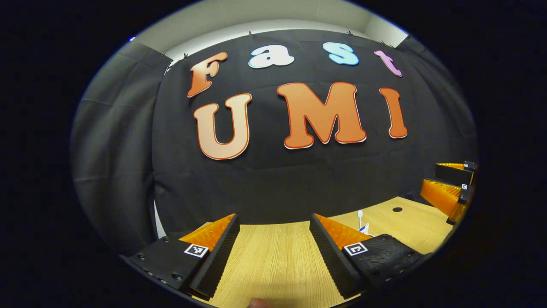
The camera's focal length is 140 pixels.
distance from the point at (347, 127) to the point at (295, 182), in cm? ~24.5cm.
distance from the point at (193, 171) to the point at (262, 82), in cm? ~38.8cm.
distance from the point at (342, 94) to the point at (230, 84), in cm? ~35.6cm.
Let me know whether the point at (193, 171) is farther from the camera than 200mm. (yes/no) Yes.
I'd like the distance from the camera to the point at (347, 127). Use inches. ~14.2in.
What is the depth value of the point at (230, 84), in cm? ~36.3cm.
